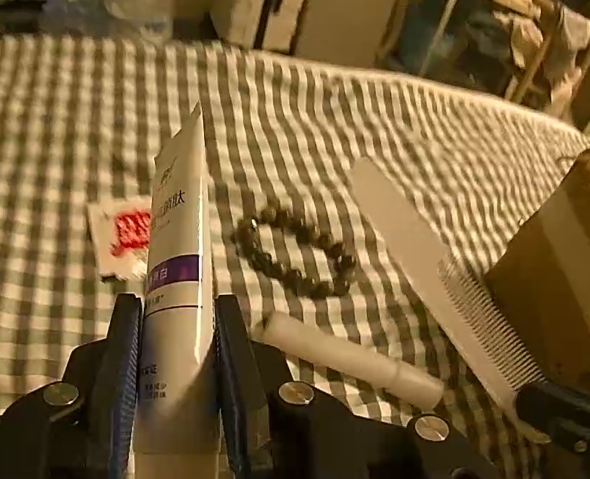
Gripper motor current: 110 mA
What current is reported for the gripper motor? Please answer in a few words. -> 110 mA
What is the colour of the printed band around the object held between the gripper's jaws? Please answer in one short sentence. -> The band is purple.
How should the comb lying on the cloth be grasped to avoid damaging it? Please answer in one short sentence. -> It should be grasped gently by its solid handle rather than by its teeth.
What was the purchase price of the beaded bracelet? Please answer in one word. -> Unknown
Camera-to-point at column 437, row 389 range? Tell me briefly. -> Looks like 27.4 centimetres.
What depth would a depth sensor at the camera report for the point at column 13, row 306? Tell me briefly. -> Estimated at 22.1 centimetres.
Which is further into the scene, the tube at column 177, row 279 or the point at column 35, row 201? Tell me briefly. -> I'd go with the point at column 35, row 201.
